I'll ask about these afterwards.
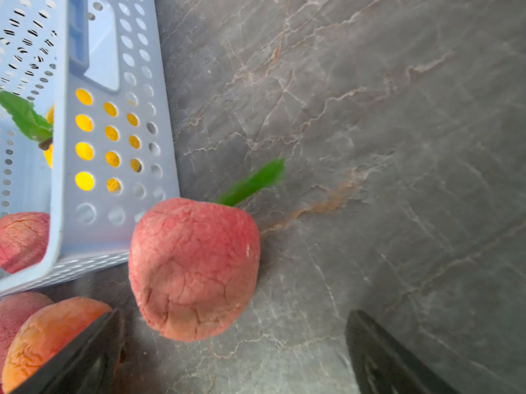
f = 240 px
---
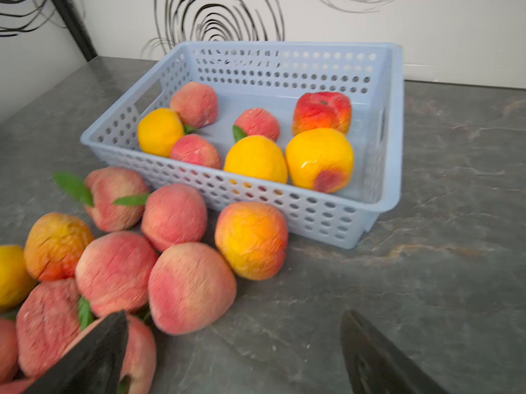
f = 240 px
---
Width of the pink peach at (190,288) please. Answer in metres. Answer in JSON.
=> {"answer_m": 0.069}
